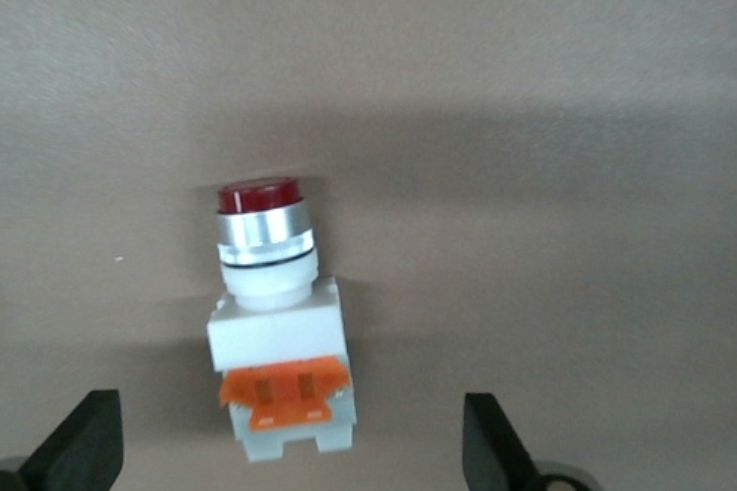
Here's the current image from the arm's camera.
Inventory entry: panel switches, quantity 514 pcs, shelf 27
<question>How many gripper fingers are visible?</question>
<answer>Two gripper fingers are visible.</answer>
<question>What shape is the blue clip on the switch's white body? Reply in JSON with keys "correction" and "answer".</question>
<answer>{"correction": "The clip is orange, not blue.", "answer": "A wide top with a narrower lower part"}</answer>
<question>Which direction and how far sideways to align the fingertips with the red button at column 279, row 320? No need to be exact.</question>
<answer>Left 3 mm</answer>
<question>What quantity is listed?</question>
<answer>The listed quantity is 514 pcs.</answer>
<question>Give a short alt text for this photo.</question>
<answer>Push-button switch lying between gripper fingers</answer>
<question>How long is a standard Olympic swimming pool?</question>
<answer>50 metres</answer>
